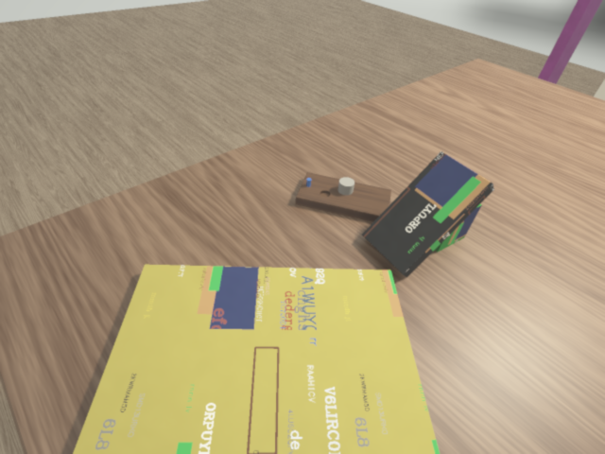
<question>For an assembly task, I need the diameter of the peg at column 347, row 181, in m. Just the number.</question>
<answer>0.017</answer>
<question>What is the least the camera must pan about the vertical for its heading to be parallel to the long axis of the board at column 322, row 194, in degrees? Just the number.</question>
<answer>79</answer>
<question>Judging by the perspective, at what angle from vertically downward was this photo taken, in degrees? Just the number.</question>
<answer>47</answer>
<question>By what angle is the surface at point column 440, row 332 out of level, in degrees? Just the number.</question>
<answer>0</answer>
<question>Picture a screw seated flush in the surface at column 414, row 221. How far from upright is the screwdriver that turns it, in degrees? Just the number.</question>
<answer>42</answer>
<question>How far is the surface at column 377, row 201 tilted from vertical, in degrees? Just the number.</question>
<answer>90</answer>
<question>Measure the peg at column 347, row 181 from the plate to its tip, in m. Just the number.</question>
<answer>0.012</answer>
